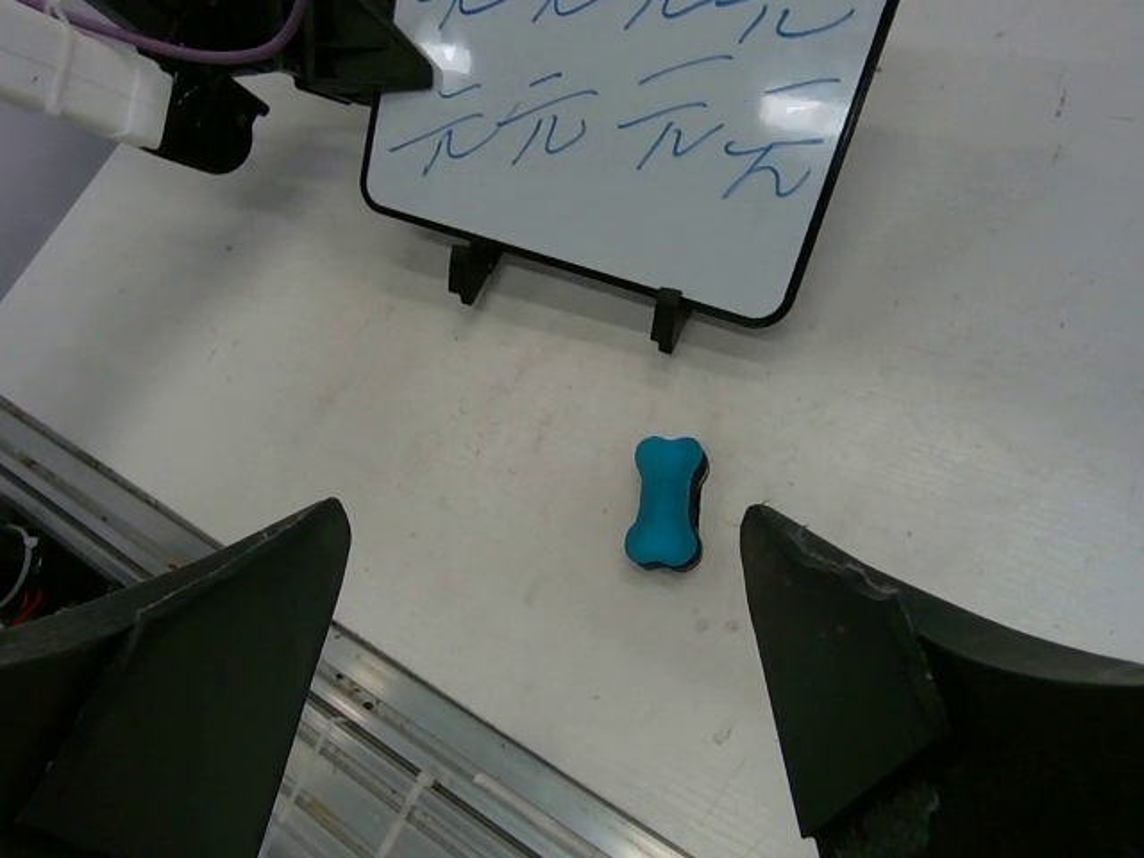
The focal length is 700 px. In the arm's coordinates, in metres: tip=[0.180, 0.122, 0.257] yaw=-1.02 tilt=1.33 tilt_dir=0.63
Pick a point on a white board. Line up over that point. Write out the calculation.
White board: at (646, 143)
Spot straight below the gripper: (712, 657)
Error right in the picture ≈ -0.002 m
Error up in the picture ≈ 0.268 m
Picture right, in the arm's axes = (cos(yaw), sin(yaw)) = (cos(-1.02), sin(-1.02)) = (0.523, -0.852)
Picture up, in the arm's axes = (-sin(yaw), cos(yaw)) = (0.852, 0.523)
Move = error right × picture right + error up × picture up = -0.002 × (0.523, -0.852) + 0.268 × (0.852, 0.523) = (0.227, 0.142) m
Target = tip + move = (0.180, 0.122) + (0.227, 0.142) = (0.407, 0.264) m
Distance to move = √(0.227² + 0.142²) = 0.268 m
Already lined up (within 0.02 m)? 0.268 ≥ 0.02, so no
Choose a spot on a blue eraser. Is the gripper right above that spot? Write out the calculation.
Blue eraser: at (672, 469)
Spot straight below the gripper: (712, 657)
Error right in the picture ≈ -0.011 m
Error up in the picture ≈ 0.097 m
Picture right, in the arm's axes = (cos(yaw), sin(yaw)) = (cos(-1.02), sin(-1.02)) = (0.523, -0.852)
Picture up, in the arm's axes = (-sin(yaw), cos(yaw)) = (0.852, 0.523)
Move = error right × picture right + error up × picture up = -0.011 × (0.523, -0.852) + 0.097 × (0.852, 0.523) = (0.077, 0.060) m
Target = tip + move = (0.180, 0.122) + (0.077, 0.060) = (0.257, 0.182) m
Distance to move = √(0.077² + 0.060²) = 0.098 m
Lined up (within 0.02 m)? 0.098 ≥ 0.02, so no
